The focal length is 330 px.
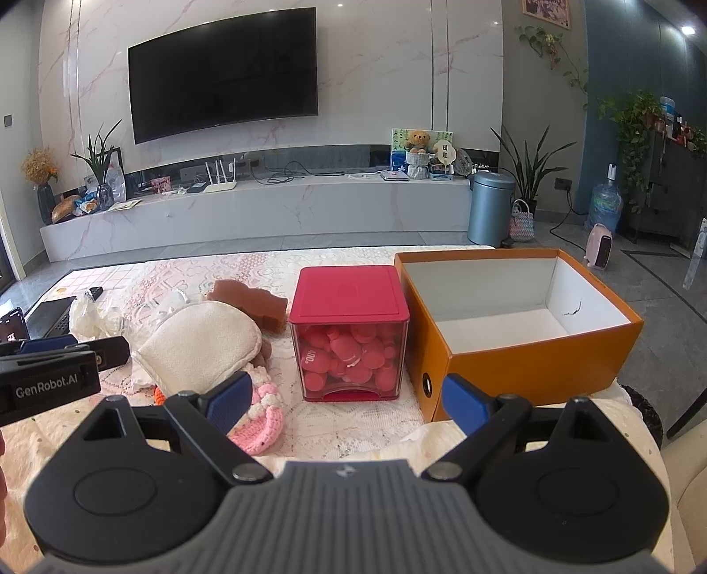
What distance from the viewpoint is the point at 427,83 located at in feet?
5.42

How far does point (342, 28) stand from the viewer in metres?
1.45

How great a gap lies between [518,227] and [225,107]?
1.85 metres

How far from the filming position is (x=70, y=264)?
175.3cm

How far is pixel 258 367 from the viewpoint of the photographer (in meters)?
0.37

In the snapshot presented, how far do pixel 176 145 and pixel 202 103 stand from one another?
36.4cm

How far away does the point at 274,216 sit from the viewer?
1.81 m

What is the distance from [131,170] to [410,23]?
80.38 inches

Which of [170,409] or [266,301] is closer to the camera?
[170,409]

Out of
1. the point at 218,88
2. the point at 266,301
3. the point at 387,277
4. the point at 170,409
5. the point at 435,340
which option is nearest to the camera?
the point at 170,409

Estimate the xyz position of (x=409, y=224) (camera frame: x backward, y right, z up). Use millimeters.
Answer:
(-1879, 355, 425)

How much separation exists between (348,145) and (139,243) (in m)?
1.47

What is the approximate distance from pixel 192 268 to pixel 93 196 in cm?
189.9

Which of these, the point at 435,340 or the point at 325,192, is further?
the point at 325,192

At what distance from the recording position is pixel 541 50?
4.844 ft

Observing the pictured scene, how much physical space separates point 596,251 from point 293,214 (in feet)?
5.76

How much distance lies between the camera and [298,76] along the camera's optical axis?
1524 millimetres

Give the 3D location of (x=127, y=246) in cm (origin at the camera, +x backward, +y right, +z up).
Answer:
(-182.0, -145.7, 33.6)

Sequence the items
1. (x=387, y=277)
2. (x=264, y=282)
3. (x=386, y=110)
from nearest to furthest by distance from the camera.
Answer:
(x=387, y=277) → (x=264, y=282) → (x=386, y=110)

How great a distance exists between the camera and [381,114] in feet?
5.76

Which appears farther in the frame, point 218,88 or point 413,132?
point 413,132

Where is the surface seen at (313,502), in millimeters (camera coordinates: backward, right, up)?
(-49, -6, -36)

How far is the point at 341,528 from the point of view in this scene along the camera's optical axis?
44 millimetres
